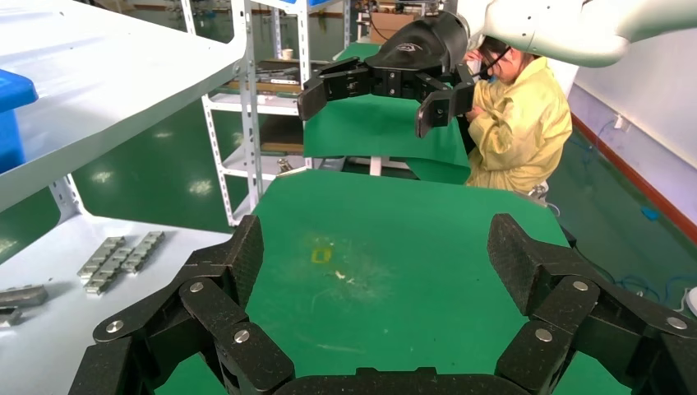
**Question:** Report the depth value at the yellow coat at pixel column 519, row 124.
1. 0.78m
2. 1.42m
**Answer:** 2.

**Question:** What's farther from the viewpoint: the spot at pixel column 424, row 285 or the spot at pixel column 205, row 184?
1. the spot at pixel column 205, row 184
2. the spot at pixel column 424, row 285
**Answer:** 1.

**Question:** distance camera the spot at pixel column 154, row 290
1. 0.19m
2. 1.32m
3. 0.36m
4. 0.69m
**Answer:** 4.

